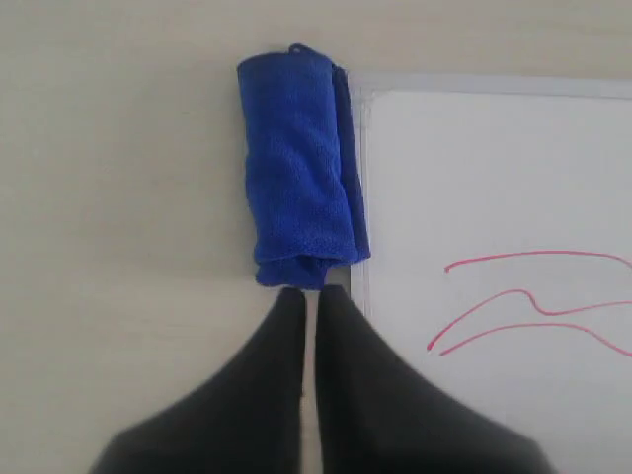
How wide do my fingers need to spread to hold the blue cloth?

Somewhere near 7.7 cm.

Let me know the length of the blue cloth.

16.1 cm, roughly.

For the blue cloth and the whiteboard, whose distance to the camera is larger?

Probably the whiteboard.

